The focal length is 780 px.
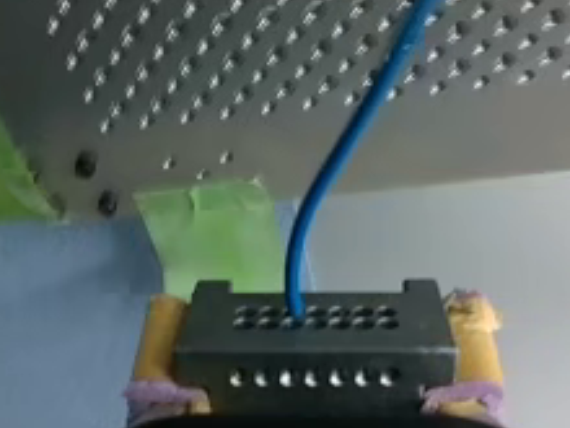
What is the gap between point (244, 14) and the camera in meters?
0.331

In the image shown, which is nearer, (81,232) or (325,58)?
(325,58)

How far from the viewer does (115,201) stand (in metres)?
0.422

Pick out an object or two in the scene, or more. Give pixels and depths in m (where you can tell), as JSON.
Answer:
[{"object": "black connector", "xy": [309, 346]}, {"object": "blue cable", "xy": [379, 97]}, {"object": "green tape", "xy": [211, 229], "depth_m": 0.410}]

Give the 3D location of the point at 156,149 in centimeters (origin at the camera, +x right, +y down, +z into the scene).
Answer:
(-6.4, -3.3, 39.3)

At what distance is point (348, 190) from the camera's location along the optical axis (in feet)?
1.340

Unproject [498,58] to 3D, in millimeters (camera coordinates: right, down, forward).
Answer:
(97, -71, 353)

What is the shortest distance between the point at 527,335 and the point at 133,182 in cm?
27.8

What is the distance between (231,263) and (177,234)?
0.035 meters

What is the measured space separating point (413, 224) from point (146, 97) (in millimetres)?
159

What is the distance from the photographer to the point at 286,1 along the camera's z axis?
0.328 metres

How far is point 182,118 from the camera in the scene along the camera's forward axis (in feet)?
1.242

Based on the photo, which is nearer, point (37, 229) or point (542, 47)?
point (542, 47)

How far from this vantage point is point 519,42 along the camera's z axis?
34.2cm

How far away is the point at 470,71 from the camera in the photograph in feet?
1.157

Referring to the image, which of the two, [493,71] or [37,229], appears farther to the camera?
[37,229]

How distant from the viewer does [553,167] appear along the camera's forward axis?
1.310 ft

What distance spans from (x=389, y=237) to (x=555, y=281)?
0.372 feet
